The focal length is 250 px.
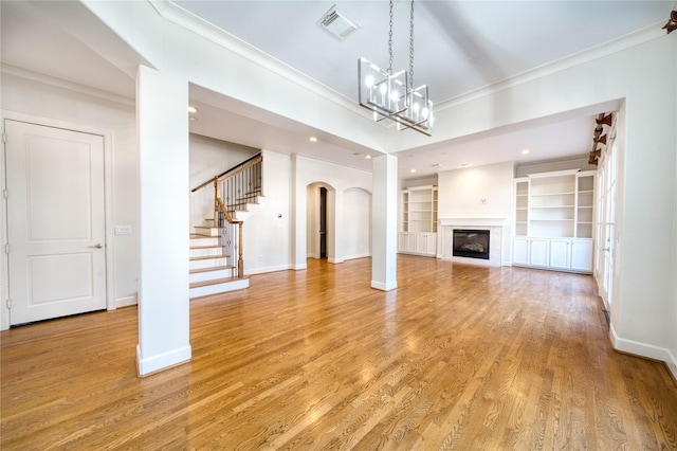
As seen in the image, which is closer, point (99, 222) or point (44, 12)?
point (44, 12)

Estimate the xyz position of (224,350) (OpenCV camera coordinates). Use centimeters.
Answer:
(-112, 124, 249)

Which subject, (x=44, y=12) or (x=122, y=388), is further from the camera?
(x=122, y=388)

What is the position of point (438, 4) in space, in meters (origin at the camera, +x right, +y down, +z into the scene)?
(0.82, -1.82, 2.09)

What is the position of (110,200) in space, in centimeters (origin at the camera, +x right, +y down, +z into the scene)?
(-322, -35, 357)

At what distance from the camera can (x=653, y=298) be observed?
236 cm

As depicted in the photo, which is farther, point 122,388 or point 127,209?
point 127,209

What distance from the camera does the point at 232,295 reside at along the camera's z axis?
14.2 feet

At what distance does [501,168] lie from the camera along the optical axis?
736cm

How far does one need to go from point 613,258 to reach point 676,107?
1567 millimetres

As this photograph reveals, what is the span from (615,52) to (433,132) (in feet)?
6.31

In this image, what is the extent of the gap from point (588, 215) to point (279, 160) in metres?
8.13

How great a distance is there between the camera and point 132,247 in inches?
148

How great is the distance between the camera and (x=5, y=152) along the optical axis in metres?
2.92

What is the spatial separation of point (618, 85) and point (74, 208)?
6395 millimetres

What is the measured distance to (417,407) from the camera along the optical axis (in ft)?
5.77

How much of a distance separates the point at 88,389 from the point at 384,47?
3951 mm

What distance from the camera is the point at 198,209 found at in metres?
6.29

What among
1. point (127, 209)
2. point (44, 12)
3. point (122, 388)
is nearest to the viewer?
point (44, 12)

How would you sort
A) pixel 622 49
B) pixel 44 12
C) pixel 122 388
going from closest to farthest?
pixel 44 12 → pixel 122 388 → pixel 622 49

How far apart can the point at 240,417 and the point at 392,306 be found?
2.61m

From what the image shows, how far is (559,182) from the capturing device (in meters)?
6.91

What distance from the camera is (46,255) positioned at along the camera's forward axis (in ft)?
10.3
